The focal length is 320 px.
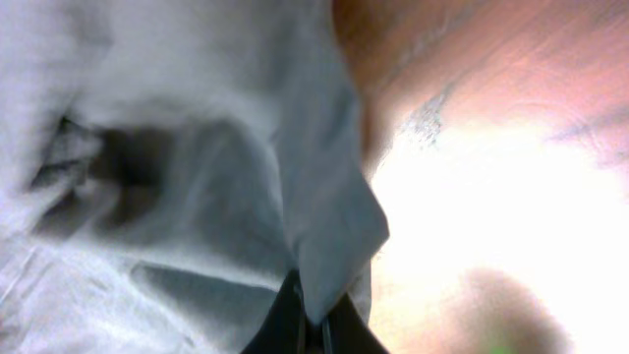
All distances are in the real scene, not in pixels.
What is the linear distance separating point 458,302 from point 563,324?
0.050 meters

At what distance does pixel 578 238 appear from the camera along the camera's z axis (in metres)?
0.141

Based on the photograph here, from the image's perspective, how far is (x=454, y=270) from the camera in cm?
16.8

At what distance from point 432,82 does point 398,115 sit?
0.064 feet

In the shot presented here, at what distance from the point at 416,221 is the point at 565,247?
0.217ft

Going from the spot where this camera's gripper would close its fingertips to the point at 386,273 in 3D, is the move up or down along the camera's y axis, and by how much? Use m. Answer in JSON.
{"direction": "down", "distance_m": 0.022}

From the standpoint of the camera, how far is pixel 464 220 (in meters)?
0.154

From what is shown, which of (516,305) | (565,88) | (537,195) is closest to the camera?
(565,88)

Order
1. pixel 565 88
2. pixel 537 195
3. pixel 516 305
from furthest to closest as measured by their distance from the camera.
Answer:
1. pixel 516 305
2. pixel 537 195
3. pixel 565 88

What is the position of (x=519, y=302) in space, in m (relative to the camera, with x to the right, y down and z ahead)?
(0.109, 0.066, 0.165)

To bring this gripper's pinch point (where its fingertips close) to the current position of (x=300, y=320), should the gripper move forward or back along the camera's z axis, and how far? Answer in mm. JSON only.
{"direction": "back", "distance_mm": 31}

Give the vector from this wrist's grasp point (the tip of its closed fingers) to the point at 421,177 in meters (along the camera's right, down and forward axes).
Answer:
(0.052, -0.034, 0.056)

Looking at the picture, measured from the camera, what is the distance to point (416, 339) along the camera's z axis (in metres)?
0.199

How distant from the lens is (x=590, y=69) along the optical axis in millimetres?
113

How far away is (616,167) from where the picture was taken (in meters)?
0.124

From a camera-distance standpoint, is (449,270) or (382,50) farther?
(449,270)

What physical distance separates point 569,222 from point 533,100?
5.9 cm

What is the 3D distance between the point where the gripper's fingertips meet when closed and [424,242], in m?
0.092

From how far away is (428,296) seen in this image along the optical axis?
0.594ft

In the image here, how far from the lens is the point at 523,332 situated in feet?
0.565

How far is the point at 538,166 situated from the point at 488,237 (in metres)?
0.041

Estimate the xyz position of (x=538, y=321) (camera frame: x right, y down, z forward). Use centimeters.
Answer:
(11.9, 7.7, 16.6)

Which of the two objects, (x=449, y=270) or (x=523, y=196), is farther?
(x=449, y=270)

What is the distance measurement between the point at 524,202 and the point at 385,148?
6.5 centimetres

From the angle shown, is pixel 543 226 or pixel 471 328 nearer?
pixel 543 226

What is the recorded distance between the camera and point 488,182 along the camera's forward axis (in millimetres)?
142

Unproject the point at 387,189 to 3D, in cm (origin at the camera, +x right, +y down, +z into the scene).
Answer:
(3.8, 0.7, 15.9)
